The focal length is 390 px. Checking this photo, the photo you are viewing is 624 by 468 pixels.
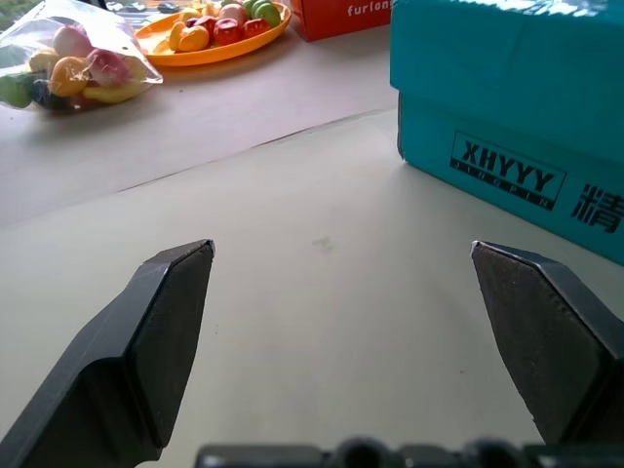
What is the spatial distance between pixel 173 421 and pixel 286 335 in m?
0.09

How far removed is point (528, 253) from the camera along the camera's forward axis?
8.7 cm

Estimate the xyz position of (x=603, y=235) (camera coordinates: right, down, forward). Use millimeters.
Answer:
(123, 0, 163)

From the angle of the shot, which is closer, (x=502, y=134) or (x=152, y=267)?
(x=152, y=267)

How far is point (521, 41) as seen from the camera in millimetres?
147

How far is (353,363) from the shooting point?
0.15 m

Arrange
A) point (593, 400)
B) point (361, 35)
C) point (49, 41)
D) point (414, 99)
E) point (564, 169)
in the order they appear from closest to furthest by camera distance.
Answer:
point (593, 400) → point (564, 169) → point (414, 99) → point (49, 41) → point (361, 35)

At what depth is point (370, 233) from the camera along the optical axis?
201 mm

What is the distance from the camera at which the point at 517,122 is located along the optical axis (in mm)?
167

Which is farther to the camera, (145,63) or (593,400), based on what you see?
(145,63)

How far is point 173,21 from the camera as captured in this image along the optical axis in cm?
49.7

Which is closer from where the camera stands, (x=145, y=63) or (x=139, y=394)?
(x=139, y=394)

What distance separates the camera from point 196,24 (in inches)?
17.14

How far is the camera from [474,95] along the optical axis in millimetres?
175

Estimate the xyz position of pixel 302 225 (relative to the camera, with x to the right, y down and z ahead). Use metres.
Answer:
(-0.006, -0.005, 0.212)

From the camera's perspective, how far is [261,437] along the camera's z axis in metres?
0.13

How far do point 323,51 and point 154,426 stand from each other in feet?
1.34

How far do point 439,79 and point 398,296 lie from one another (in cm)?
10.6

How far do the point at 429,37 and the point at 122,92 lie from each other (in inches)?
11.42

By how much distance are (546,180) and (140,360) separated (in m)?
0.18

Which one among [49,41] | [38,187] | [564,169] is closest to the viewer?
[564,169]

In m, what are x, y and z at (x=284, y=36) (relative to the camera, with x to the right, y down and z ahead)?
(-0.034, -0.232, 0.451)

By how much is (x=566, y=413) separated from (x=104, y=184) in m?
0.29
